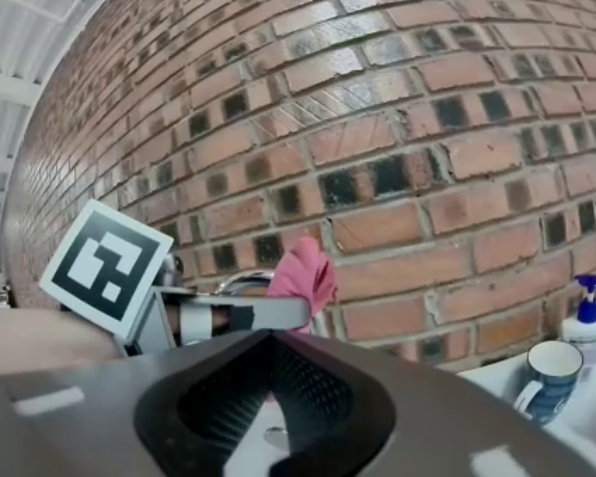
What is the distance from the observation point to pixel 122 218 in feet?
0.33

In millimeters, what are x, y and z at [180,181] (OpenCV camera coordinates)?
(-212, -103, 339)

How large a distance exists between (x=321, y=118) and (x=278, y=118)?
65 millimetres

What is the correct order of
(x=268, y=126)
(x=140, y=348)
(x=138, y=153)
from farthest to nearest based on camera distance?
1. (x=138, y=153)
2. (x=268, y=126)
3. (x=140, y=348)

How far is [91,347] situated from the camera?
79 millimetres

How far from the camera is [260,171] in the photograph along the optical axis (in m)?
0.30

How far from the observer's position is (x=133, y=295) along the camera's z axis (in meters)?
0.09

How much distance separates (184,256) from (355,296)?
0.969ft

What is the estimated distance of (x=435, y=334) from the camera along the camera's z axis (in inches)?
10.14

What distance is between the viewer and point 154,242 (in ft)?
0.35

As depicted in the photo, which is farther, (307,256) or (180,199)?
(180,199)

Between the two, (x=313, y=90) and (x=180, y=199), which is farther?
(x=180, y=199)

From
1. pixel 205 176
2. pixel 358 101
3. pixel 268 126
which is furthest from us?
pixel 205 176

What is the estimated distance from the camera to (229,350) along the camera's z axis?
82 mm

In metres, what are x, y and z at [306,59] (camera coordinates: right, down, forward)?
(0.021, -0.271, 0.264)

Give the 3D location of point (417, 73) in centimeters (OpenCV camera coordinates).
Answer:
(17.1, -22.1, 22.9)

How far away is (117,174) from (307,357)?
0.57 m

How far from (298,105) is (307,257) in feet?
0.74

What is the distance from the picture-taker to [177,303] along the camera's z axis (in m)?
0.12

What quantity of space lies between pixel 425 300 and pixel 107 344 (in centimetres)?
32.4

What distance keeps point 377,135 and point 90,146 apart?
758mm

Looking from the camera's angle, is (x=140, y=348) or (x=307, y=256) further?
(x=307, y=256)

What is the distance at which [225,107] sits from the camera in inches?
11.94
